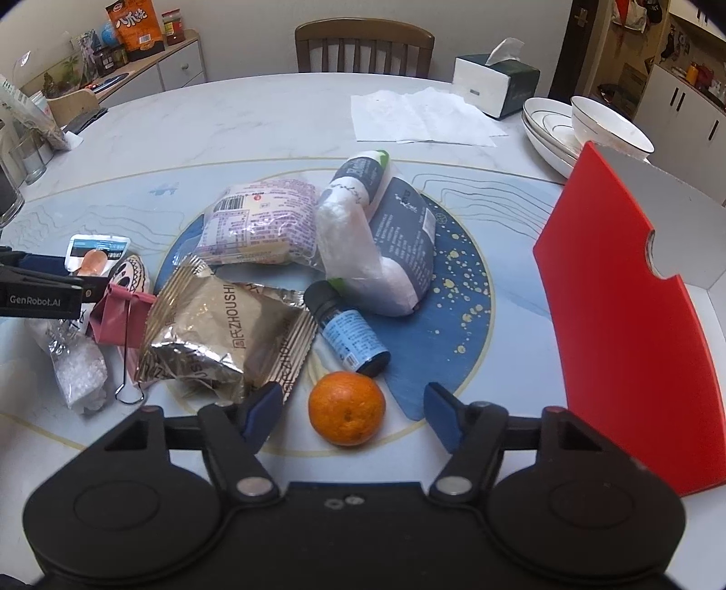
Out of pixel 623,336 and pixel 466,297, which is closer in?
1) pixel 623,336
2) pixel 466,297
1
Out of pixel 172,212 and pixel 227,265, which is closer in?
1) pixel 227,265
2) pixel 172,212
1
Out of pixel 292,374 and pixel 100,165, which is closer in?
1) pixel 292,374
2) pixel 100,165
1
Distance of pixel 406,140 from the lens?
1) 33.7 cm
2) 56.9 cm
1
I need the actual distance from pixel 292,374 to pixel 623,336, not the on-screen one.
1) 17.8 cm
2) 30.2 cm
1
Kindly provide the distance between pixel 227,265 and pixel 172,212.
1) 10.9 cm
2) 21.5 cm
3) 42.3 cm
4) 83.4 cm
1
